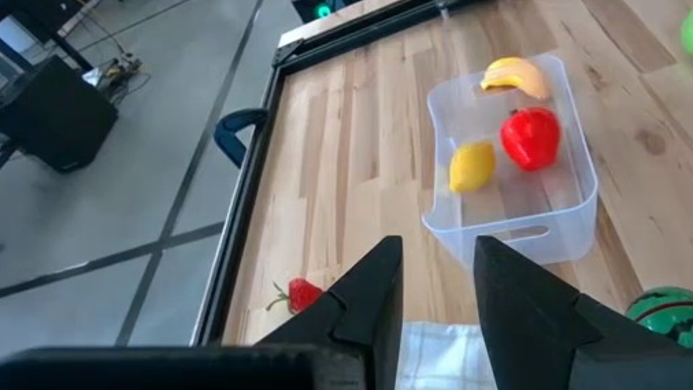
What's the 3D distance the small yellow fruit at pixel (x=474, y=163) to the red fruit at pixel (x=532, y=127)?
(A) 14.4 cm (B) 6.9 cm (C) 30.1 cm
B
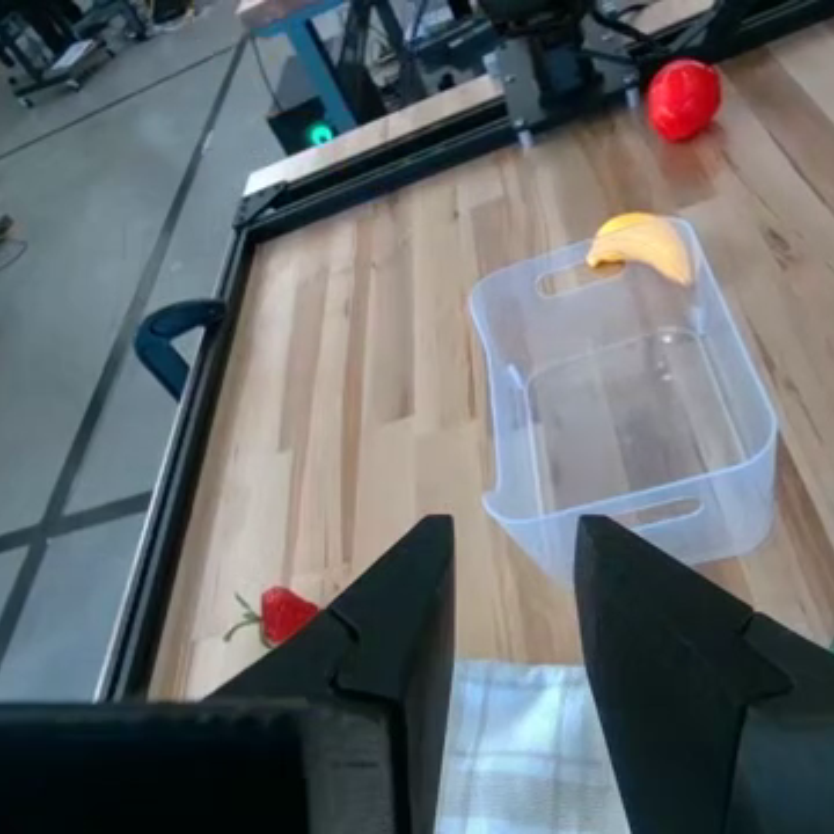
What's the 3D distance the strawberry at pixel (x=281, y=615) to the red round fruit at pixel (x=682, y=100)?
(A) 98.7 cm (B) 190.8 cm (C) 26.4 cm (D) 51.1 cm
D
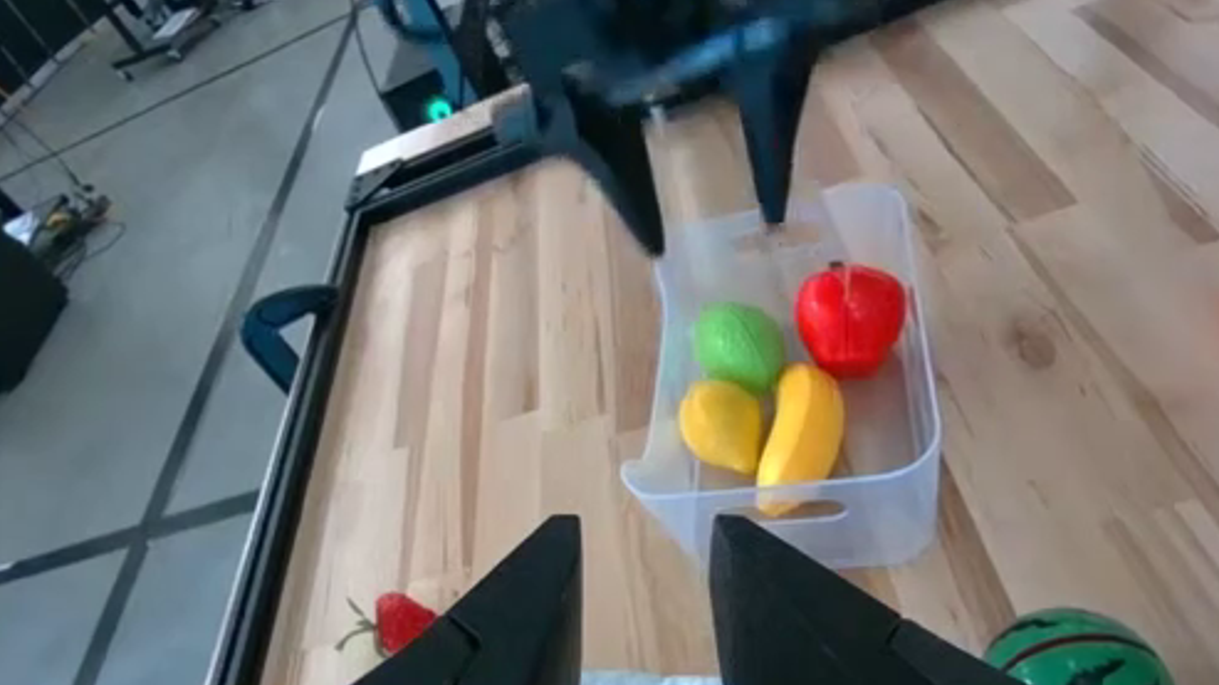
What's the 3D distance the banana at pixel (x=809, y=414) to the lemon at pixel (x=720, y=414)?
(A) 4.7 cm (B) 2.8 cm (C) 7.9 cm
A
